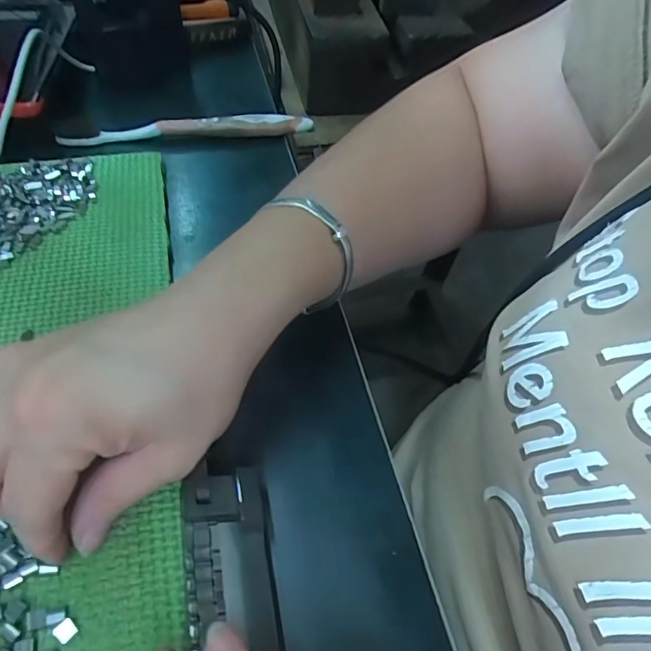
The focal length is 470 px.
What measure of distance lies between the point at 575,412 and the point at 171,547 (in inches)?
6.04

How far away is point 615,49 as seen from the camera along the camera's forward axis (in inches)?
8.20

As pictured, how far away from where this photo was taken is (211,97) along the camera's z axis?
45.2 cm

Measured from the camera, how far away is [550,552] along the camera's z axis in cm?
13.5

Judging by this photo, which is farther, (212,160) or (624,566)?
(212,160)

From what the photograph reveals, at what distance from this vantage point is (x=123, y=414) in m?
0.141

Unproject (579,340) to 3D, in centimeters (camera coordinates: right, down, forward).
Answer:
(8.3, 0.6, 16.0)

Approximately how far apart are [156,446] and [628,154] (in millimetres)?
214

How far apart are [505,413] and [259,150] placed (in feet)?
0.887

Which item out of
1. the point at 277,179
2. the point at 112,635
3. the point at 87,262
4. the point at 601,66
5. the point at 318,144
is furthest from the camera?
the point at 318,144

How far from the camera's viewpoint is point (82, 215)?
0.285 m

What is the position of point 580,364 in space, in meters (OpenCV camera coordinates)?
(0.082, 0.013, 0.157)

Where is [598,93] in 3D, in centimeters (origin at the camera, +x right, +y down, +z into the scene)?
(11.5, -9.8, 21.5)

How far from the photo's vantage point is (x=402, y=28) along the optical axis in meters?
0.380

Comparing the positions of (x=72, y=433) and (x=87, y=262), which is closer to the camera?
(x=72, y=433)

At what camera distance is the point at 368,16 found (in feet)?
1.223

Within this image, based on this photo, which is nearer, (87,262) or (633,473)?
(633,473)

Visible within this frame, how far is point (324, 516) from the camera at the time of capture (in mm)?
197

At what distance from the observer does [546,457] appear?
0.149 m

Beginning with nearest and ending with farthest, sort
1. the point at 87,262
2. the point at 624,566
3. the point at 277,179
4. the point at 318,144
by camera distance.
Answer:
the point at 624,566 → the point at 87,262 → the point at 277,179 → the point at 318,144

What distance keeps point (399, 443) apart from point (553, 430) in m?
0.169

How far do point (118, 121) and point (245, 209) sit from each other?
0.174 metres

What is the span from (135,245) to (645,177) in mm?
250
